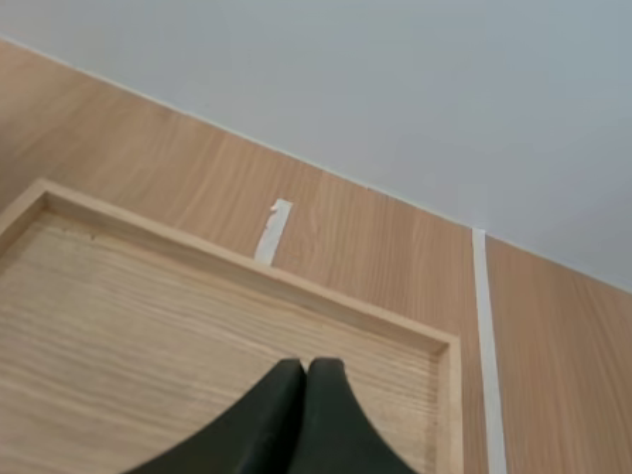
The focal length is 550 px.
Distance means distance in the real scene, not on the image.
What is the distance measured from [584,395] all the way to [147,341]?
290 millimetres

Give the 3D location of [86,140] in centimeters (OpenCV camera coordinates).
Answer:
(-15.5, -6.6, 38.9)

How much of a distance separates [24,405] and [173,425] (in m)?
0.062

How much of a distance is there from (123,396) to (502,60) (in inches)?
12.38

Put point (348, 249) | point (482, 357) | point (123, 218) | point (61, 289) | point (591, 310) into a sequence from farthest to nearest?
1. point (591, 310)
2. point (348, 249)
3. point (482, 357)
4. point (123, 218)
5. point (61, 289)

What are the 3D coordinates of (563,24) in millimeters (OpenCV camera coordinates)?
(164, -142, 348)

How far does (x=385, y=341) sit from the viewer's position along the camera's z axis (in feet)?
1.093

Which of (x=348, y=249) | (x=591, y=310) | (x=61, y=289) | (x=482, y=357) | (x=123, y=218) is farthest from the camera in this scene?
(x=591, y=310)

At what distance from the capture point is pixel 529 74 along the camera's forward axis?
0.373 m

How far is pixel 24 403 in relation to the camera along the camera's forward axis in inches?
9.65

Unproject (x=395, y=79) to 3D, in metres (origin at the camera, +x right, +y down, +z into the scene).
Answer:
(0.058, -0.115, 0.398)

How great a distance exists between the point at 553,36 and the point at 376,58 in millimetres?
122

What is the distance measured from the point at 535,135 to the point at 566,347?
0.163 meters

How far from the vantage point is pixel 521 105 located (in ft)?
1.279

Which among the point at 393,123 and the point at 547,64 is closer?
the point at 547,64

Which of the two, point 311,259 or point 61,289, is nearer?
point 61,289

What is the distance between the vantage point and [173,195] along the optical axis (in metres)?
0.378

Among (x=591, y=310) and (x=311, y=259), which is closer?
(x=311, y=259)

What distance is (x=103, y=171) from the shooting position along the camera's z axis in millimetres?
373

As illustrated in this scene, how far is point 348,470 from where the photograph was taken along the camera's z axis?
2.72 inches

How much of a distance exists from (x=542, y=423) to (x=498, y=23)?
0.265 meters

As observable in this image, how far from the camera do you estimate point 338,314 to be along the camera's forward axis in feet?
1.080

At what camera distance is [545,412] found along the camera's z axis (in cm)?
34.4
